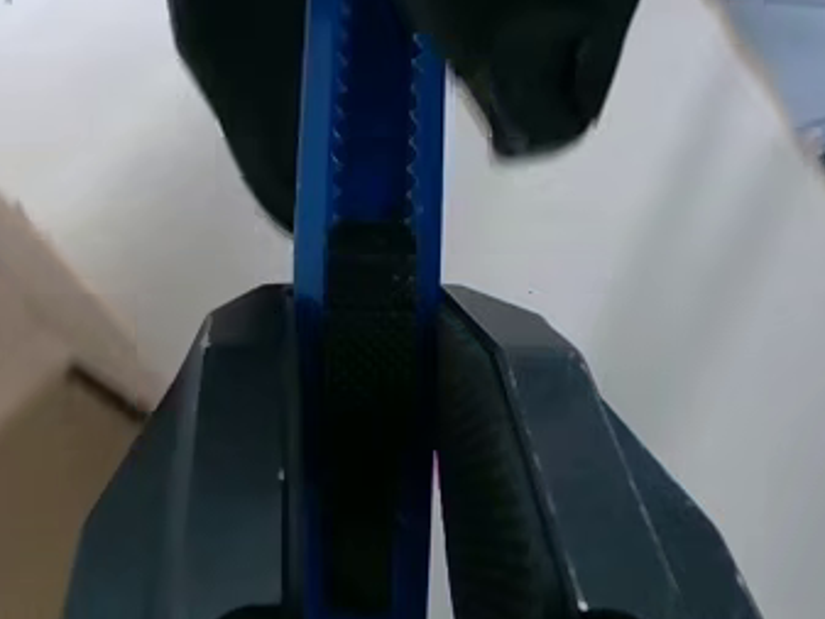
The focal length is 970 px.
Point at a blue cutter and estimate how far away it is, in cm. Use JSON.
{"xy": [368, 157], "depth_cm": 9.5}
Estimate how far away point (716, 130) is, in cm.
17.5
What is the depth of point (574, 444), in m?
0.07
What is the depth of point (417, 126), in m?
0.10
